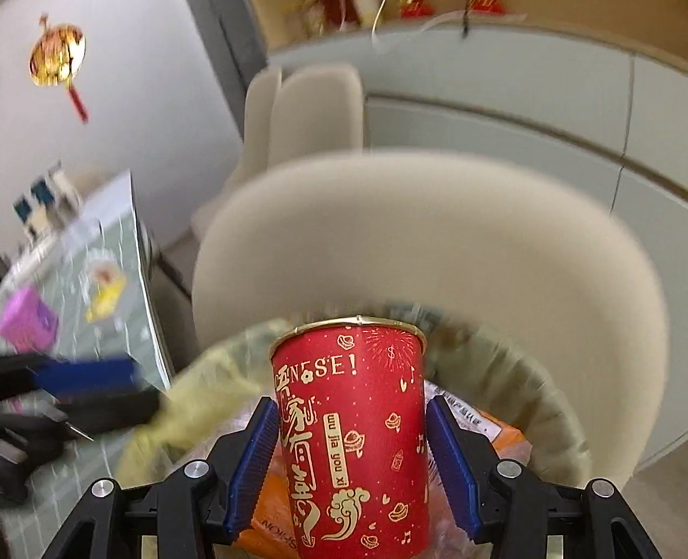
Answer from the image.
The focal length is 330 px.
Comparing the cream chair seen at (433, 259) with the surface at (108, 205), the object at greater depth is the surface at (108, 205).
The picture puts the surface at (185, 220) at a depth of 2110mm.
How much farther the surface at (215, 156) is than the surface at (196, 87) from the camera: 314mm.
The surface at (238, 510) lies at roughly 63mm from the camera.
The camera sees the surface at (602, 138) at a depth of 381mm.
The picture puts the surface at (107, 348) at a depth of 315mm.
